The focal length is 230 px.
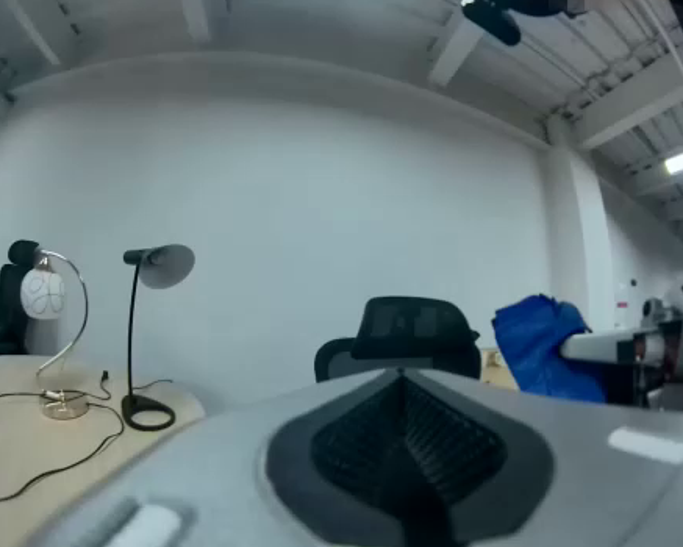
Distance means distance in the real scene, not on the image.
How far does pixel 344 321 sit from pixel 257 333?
0.39 meters

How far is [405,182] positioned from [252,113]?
2.888 ft

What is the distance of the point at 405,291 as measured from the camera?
1.11 meters

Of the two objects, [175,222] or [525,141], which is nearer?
[175,222]

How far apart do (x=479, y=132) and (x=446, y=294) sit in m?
1.13

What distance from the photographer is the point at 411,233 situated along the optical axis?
1140 mm

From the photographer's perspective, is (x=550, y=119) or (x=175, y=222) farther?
(x=550, y=119)

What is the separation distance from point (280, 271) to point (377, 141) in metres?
0.83

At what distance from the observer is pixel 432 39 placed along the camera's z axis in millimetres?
971

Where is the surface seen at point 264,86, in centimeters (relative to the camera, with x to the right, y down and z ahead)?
(-45.4, -99.1, 106.1)

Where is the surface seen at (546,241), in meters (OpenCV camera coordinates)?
(1.430, -0.211, 1.270)

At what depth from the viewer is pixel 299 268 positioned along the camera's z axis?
3.486 ft

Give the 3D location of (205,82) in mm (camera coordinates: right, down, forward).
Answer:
(-797, -1019, 1011)

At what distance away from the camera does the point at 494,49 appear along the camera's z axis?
906 mm

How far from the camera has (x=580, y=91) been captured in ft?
2.92

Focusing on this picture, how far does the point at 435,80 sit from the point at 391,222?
994 millimetres

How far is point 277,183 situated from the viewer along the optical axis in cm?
106.7

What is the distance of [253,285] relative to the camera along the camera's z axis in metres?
1.03

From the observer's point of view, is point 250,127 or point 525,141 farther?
point 525,141

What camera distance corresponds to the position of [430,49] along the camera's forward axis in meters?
1.04

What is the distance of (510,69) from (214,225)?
6.743ft
